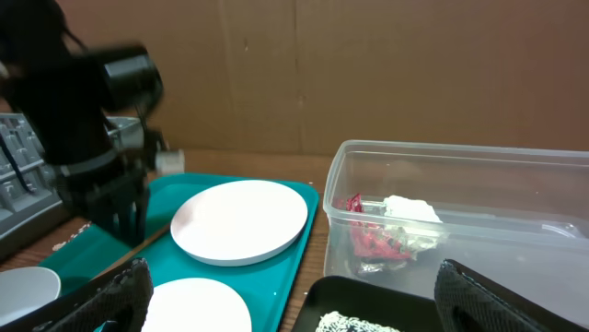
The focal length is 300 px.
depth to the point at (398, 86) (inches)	21
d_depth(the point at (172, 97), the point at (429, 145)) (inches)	11
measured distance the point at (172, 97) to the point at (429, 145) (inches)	21
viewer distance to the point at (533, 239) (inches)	9
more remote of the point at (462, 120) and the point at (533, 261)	point at (462, 120)
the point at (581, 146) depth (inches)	20
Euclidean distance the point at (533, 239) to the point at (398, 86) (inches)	14
